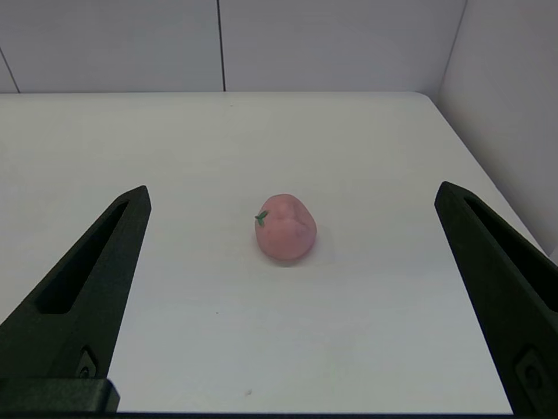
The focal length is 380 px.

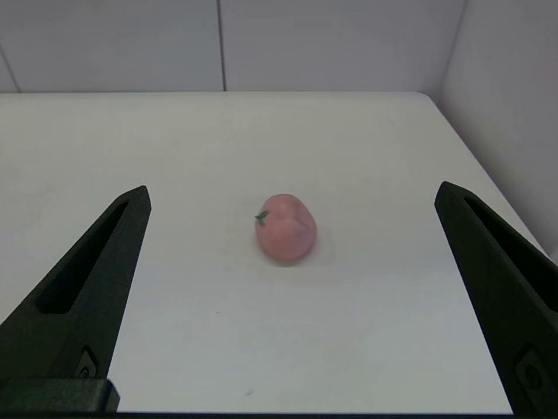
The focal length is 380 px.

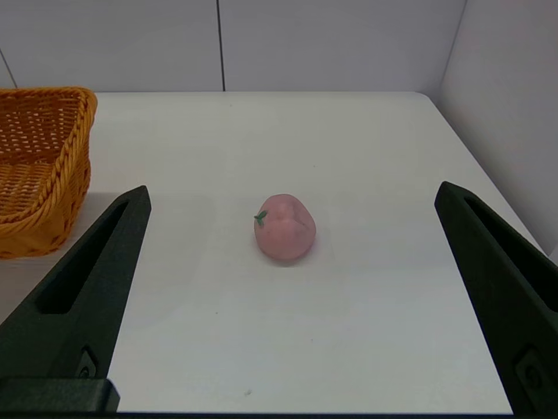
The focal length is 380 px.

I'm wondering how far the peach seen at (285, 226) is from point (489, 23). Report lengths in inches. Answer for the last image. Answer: ~21.8 in
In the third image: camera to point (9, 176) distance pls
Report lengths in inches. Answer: ~19.9 in
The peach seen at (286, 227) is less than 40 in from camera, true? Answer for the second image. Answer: yes
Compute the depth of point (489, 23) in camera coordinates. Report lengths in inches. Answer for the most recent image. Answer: ~27.1 in
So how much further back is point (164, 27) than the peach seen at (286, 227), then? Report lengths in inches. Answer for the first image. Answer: ~10.6 in
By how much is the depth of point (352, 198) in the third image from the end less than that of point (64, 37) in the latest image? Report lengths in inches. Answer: 4.8 in
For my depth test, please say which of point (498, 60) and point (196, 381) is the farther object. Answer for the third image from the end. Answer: point (498, 60)
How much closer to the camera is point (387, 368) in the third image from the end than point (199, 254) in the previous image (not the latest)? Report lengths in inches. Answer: 3.4 in
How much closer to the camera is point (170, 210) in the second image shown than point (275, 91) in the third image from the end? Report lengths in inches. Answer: 12.1 in
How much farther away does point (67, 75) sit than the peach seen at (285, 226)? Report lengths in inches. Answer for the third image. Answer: ~12.0 in
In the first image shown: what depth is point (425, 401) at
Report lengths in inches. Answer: ~14.0 in
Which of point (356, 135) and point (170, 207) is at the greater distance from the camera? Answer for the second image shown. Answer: point (356, 135)
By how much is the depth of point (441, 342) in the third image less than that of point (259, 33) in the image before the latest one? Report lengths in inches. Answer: 13.4 in
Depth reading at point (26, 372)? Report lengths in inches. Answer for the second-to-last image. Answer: ~2.4 in
